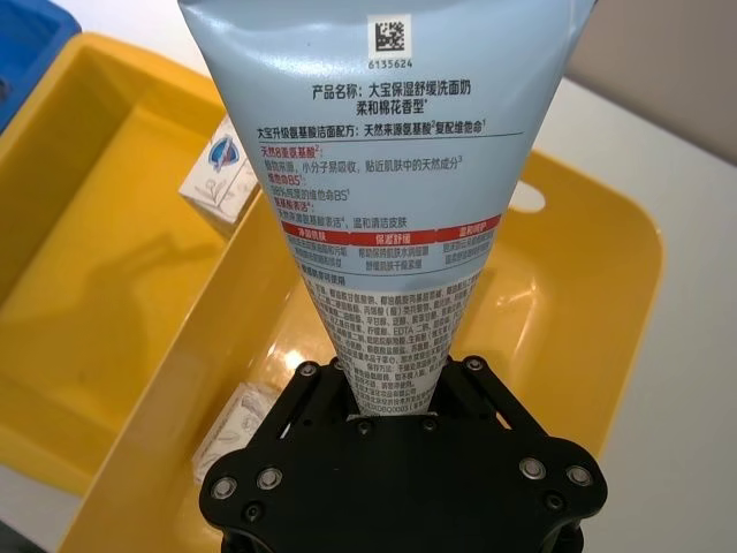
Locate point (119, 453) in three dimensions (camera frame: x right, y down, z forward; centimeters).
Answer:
(-11.1, 7.9, 19.9)

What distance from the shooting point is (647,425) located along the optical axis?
1.054ft

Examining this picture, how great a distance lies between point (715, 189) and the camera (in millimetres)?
351

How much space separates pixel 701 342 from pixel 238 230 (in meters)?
0.336

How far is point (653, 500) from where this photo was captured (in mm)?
312

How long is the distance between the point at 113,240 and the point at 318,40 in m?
0.327

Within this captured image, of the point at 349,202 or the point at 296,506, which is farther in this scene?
the point at 296,506

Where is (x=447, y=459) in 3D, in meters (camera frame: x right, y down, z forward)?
(0.019, 0.045, 0.112)

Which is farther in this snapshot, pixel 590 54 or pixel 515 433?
pixel 590 54

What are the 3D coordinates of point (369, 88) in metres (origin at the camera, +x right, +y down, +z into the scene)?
(0.000, -0.027, 0.066)

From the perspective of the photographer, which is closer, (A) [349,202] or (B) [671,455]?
(A) [349,202]

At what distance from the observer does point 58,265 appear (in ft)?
1.078

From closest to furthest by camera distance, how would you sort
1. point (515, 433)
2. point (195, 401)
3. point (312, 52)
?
point (312, 52) → point (515, 433) → point (195, 401)

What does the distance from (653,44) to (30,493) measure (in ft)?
1.706

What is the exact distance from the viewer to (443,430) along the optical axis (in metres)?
0.120

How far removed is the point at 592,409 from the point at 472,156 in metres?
0.203

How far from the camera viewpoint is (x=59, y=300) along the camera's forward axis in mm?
325

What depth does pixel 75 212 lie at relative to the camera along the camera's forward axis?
33.6 cm

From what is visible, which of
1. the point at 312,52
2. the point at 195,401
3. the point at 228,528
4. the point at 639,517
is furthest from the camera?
the point at 639,517

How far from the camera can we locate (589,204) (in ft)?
0.777

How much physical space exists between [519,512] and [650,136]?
0.360 meters

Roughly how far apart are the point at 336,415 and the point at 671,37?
0.328 meters

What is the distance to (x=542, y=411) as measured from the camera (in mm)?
278
